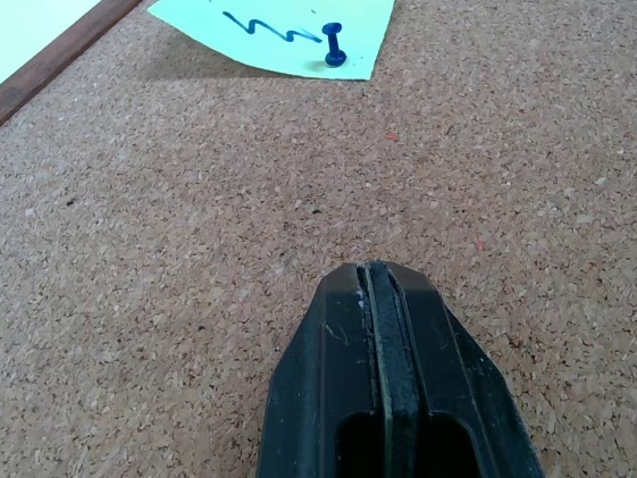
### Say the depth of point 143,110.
16.1 centimeters

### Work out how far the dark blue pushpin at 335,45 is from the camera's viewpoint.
15.5 centimeters

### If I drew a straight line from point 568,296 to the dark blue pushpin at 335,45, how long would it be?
11.0 centimeters

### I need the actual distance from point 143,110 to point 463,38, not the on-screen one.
11.7 centimeters

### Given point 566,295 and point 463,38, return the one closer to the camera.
point 566,295

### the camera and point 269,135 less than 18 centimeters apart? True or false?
true

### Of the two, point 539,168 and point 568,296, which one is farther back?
point 539,168

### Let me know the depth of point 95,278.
12.2 centimeters

